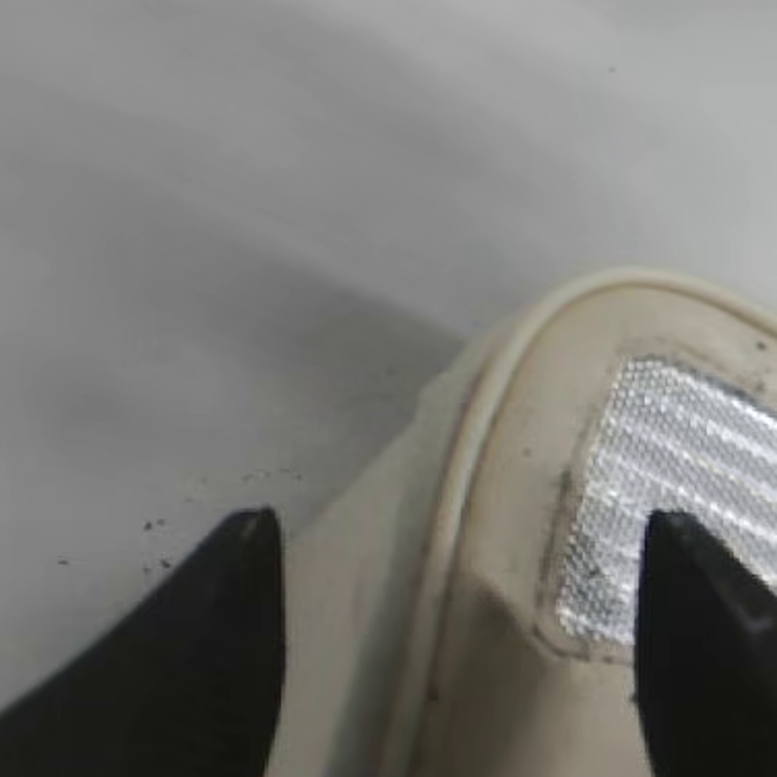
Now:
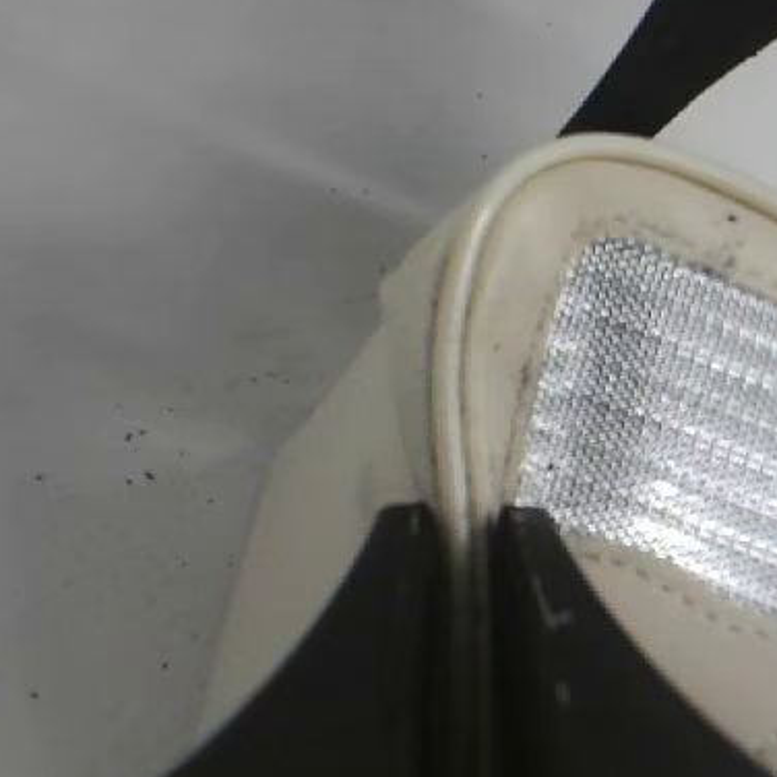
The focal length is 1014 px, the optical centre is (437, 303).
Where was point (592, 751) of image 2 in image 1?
on the gripper
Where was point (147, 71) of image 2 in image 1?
[171, 170]
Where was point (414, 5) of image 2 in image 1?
[422, 114]
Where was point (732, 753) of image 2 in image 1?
on the gripper
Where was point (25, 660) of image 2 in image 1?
hidden
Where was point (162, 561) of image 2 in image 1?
hidden
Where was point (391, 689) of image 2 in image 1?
on the gripper
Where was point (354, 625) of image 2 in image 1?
on the gripper
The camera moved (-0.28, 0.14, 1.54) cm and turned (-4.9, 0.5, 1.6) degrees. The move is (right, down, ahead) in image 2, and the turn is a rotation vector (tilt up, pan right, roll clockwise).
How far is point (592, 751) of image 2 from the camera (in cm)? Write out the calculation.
In image 1: it moves with the camera, so can't triangulate
Depth by eye ≈ 7.1 cm
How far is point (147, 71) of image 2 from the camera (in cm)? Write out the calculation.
In image 1: (171, 170)
Lens distortion: small
Without the rotation = (171, 170) rotated by (4.9, -0.5, -1.6) degrees = (153, 88)
Disparity in y = 88 - 71 = 17 px
Pixels from centre = 88 - 303 = -215 px
Depth = (focal length · move down - pixels from centre · move ahead) / disparity = (1014 · 0.14 - (-215) · 1.54) / 17 = (141.96 - (-331.1)) / 17 = 473.06 / 17 = 27.8 cm
